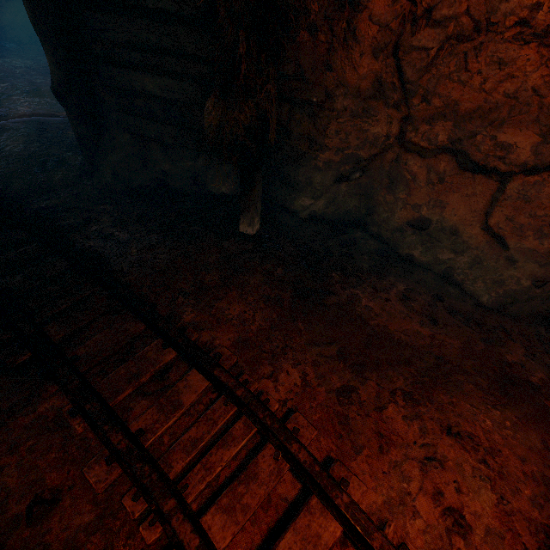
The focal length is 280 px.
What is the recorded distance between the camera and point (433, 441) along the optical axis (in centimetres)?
196

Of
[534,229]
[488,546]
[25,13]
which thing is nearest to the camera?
[488,546]

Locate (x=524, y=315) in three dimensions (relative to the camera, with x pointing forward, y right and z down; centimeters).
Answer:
(306, 278, 45)

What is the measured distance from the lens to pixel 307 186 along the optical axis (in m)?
3.96

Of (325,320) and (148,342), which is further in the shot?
(325,320)

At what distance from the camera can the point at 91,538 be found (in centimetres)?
150

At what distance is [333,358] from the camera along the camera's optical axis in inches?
102

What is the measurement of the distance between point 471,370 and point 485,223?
169 centimetres

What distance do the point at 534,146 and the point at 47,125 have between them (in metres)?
7.90

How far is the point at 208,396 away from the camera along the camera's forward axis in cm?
217

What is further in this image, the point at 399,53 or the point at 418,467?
the point at 399,53

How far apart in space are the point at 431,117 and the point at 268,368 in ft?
10.0

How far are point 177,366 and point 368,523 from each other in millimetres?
1676

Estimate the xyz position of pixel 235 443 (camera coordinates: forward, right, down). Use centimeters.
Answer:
(186, -26, 114)

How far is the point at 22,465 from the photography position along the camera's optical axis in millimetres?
1646

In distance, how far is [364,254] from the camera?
377 cm

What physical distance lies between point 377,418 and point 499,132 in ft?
9.62

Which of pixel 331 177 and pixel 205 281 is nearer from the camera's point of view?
pixel 205 281

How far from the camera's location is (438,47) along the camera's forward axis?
2.50m

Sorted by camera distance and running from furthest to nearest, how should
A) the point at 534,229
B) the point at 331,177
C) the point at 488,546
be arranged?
1. the point at 331,177
2. the point at 534,229
3. the point at 488,546

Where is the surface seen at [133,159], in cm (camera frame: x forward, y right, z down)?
(412, -212, -173)

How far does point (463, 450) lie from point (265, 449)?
4.52 feet

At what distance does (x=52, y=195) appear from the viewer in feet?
12.8
